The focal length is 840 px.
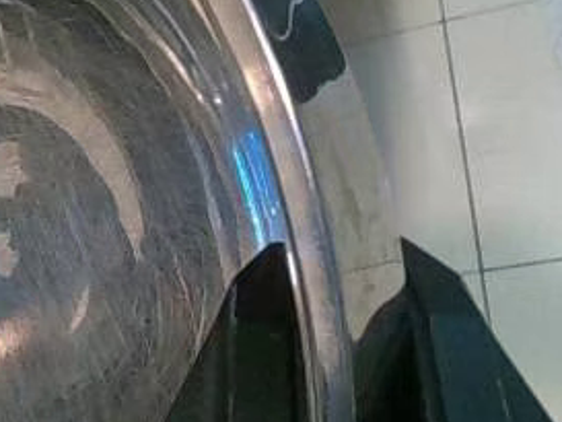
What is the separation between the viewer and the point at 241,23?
6.8cm

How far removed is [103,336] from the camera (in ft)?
0.393

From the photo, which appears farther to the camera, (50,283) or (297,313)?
(50,283)

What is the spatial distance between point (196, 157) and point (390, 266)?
0.122 ft

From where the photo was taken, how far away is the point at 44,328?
0.124 m

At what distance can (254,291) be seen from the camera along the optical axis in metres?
0.078

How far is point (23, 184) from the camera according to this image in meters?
0.126

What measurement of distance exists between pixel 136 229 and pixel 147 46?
26mm

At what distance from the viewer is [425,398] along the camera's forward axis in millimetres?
73

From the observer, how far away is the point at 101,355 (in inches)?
4.72

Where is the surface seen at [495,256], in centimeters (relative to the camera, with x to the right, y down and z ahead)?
(26.2, 5.4, 104.7)

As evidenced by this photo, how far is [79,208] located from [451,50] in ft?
4.170

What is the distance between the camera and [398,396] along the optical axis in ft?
0.251

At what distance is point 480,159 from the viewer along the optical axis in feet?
3.791

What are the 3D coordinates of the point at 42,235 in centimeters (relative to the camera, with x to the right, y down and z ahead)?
(-3.6, 0.4, 12.5)

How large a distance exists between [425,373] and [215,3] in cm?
3.6

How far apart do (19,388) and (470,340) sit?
0.246 feet

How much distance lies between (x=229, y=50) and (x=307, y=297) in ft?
0.073

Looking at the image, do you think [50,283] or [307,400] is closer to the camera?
[307,400]

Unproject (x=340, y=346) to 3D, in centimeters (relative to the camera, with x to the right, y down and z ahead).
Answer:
(0.5, 1.1, 7.3)
